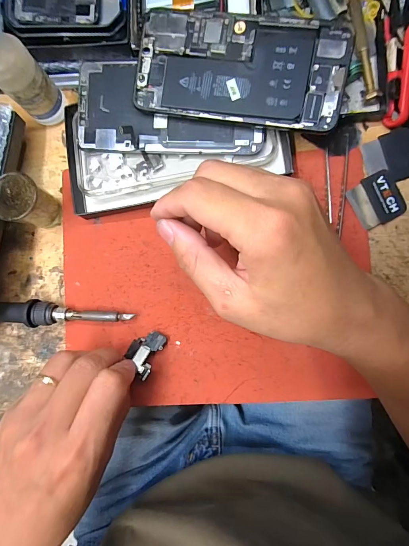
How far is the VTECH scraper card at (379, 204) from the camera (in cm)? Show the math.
Edge pixels: (364, 178), (388, 223)
Actual size ≈ 4.1 cm
Size in pixels = sqrt((388 - 364)^2 + (223 - 178)^2) = 51 px
Focal length ≈ 310 px
Depth = focal length * actual size / size in pixels = 310 * 4.1 / 51 = 24.9 cm
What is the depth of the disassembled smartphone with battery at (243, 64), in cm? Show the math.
Edge pixels: (138, 54), (347, 80)
Actual size ≈ 15.6 cm
Size in pixels = sqrt((347 - 138)^2 + (80 - 54)^2) = 211 px
Depth = focal length * actual size / size in pixels = 310 * 15.6 / 211 = 22.9 cm
